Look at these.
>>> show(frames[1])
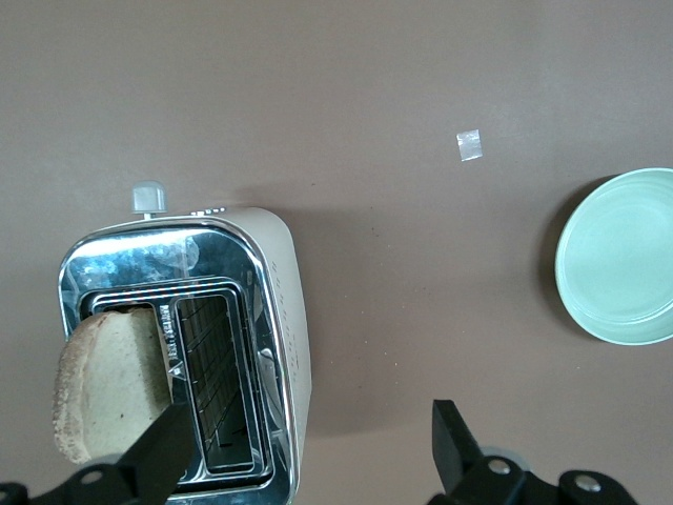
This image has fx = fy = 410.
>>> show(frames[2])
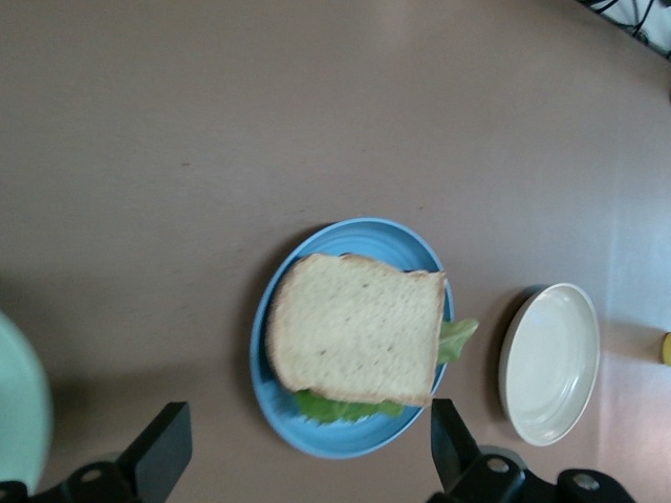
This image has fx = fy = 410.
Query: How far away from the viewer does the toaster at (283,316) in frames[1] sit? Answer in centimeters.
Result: Approx. 31.2 centimeters
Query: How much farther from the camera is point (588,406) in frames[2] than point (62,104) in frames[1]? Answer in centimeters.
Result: 16.5 centimeters
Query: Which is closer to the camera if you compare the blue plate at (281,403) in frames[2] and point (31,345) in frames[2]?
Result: Point (31,345) in frames[2]
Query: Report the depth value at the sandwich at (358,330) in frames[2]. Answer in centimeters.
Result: Approx. 32.8 centimeters
